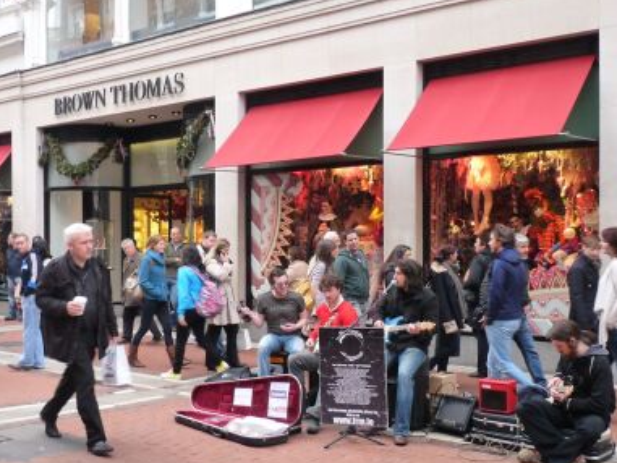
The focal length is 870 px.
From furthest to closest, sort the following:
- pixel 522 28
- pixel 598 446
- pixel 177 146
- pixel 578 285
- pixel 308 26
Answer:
pixel 177 146 > pixel 308 26 > pixel 522 28 > pixel 578 285 > pixel 598 446

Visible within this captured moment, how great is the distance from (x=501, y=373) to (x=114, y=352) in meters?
4.06

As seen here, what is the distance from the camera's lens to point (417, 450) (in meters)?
7.75

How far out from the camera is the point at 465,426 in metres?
8.09

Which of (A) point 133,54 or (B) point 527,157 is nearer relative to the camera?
(B) point 527,157

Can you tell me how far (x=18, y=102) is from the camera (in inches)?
811

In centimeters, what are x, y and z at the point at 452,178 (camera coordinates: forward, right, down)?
(1307, 212, -77)

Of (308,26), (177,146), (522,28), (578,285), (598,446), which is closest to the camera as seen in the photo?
(598,446)

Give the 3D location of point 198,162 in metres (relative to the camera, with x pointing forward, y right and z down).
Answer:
(16.80, -2.13, -1.33)

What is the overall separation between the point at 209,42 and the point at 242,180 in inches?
105

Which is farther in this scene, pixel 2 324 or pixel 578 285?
pixel 2 324

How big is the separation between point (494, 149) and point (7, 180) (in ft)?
44.0

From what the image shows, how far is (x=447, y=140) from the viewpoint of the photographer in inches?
472

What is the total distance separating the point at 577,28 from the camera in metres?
11.5

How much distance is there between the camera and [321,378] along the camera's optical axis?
8191mm

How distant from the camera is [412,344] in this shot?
8.27m

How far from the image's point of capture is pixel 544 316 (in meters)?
12.0

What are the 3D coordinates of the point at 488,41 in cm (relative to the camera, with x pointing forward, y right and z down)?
(1232, 247, -262)

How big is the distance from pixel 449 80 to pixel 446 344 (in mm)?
4253

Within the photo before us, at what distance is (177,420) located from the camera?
8.63 metres

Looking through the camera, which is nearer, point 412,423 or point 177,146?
point 412,423

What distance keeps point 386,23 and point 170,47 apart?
16.7ft

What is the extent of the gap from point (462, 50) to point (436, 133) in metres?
1.33
